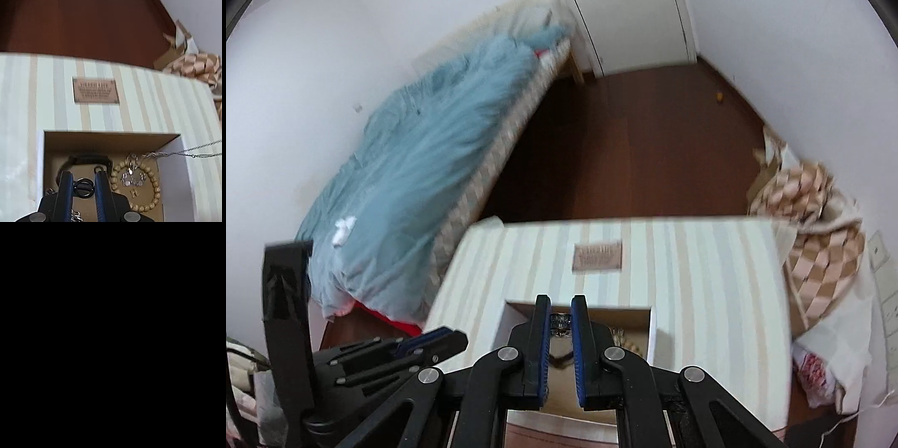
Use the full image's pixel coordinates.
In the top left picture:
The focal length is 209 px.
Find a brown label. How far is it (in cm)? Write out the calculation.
Pixel: (96, 91)
Edges: (73, 90), (117, 90)
Apparent size = 117 − 73 = 44 px
Actual size ≈ 7.5 cm
Distance from the camera = focal length × actual size / apparent size = 209 × 7.5 / 44 = 35.6 cm
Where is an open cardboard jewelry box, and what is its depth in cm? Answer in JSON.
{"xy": [171, 184], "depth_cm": 26.0}
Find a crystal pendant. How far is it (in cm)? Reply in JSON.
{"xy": [132, 176], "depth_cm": 28.4}
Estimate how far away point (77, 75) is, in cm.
34.6
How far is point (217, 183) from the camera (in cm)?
30.8
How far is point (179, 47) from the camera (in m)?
0.812
